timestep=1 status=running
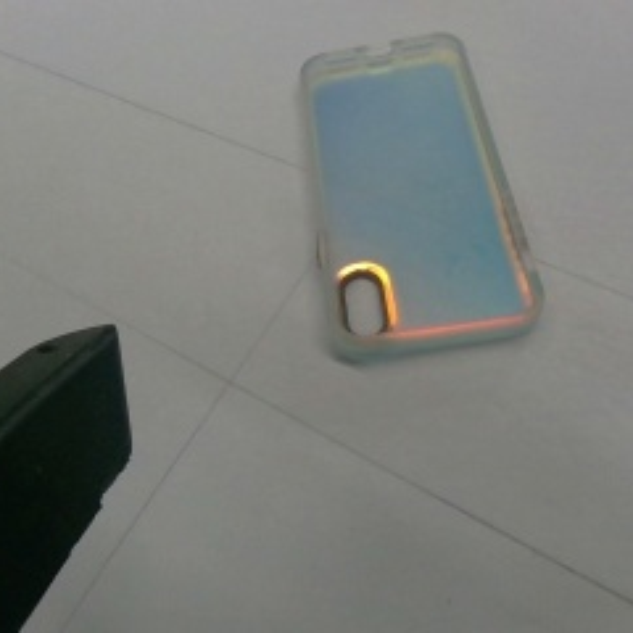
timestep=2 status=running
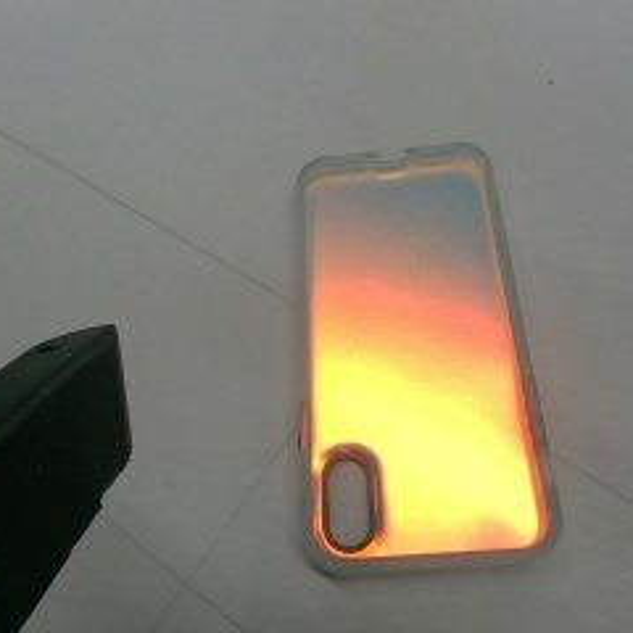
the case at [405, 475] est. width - 0.073 m
